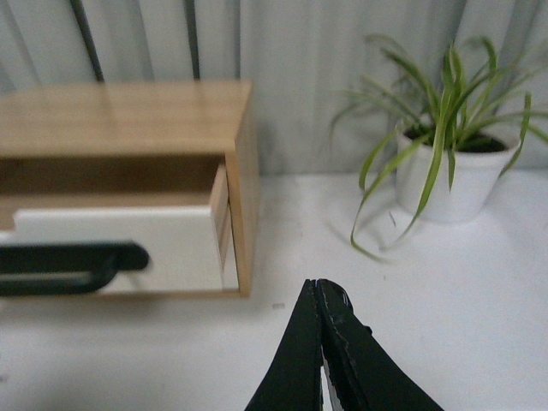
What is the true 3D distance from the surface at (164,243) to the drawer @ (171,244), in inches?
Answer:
0.2 in
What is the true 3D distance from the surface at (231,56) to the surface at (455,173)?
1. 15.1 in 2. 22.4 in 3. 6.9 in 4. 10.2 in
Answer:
1
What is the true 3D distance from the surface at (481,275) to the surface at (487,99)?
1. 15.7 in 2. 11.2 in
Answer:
2
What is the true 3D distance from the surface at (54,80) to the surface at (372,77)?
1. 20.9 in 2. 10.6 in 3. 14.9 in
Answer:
1
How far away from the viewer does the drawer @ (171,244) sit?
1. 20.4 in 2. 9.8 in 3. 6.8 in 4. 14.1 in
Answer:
2
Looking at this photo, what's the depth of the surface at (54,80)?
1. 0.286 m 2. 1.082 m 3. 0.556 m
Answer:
3
